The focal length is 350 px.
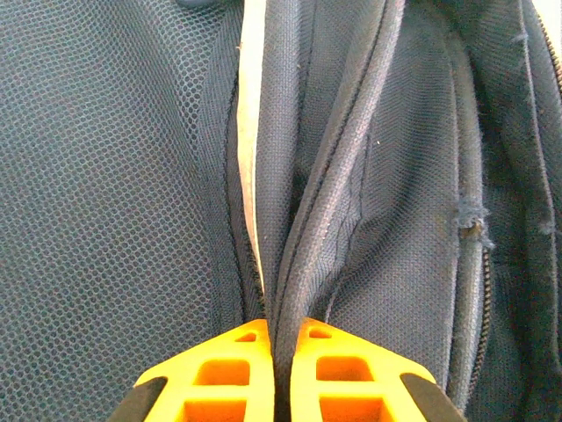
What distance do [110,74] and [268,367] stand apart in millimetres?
137

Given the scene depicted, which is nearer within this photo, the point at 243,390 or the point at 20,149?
the point at 243,390

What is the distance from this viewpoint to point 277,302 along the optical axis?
76 mm

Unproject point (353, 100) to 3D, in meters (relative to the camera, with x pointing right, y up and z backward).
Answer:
(0.017, 0.024, -0.076)

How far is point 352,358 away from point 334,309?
3.6 centimetres

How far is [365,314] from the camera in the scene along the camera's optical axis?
10.5 cm

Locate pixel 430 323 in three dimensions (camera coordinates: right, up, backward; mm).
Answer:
(45, -33, -101)

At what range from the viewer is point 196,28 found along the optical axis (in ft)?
0.45

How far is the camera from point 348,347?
7.3cm

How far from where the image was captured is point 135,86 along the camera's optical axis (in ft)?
0.46

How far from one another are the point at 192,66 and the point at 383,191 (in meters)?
0.09

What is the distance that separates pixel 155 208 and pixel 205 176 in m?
0.02

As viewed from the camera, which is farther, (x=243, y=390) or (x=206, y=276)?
(x=206, y=276)

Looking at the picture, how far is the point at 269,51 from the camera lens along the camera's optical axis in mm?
90

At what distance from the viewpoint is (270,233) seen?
0.271ft

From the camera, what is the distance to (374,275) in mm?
109
